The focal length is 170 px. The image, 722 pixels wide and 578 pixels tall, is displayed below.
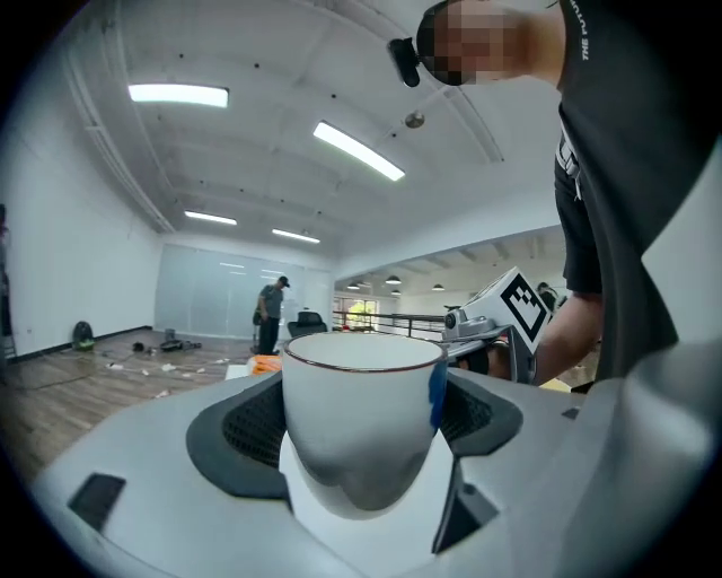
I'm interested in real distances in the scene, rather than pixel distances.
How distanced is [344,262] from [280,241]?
218.1 centimetres

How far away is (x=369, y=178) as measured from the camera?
3172mm

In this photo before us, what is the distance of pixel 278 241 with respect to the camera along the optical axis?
16.190 feet

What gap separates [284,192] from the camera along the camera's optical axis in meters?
3.681

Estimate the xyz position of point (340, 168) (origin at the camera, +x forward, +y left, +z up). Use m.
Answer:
(2.954, 0.446, 2.329)

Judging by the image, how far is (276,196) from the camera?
382.5 cm

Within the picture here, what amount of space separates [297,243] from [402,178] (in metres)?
3.783

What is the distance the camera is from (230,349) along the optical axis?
9.701 ft

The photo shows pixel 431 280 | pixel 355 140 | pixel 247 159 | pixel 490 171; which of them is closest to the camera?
pixel 355 140

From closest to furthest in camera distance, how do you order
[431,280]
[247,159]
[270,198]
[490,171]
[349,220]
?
[490,171] → [247,159] → [270,198] → [349,220] → [431,280]

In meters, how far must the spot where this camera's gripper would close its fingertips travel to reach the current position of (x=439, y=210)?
3.384

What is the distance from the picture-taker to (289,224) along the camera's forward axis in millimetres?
4918

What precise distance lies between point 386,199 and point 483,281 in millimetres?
4038

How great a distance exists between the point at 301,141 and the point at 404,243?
2.762 meters

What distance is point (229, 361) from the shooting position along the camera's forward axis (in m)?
2.313

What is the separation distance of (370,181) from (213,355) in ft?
15.121

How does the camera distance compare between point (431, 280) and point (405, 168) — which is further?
point (431, 280)

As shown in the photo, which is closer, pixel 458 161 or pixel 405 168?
pixel 458 161

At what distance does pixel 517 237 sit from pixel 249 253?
6.033 metres

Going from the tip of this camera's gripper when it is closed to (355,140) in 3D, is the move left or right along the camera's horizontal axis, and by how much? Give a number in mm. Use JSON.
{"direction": "left", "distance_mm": 83}

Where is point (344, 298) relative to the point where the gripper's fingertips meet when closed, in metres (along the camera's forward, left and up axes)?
(5.738, 0.636, -0.368)

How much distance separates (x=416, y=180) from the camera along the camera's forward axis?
2.982 m

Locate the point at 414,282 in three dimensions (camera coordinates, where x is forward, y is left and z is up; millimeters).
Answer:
(6080, -1902, 135)

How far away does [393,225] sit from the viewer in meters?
3.799

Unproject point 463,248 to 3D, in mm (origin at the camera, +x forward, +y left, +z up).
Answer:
(2547, -1662, 623)

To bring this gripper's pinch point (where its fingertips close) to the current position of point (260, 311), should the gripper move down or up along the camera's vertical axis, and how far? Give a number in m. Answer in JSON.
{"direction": "down", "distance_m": 0.387}

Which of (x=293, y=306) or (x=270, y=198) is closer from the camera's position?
(x=270, y=198)
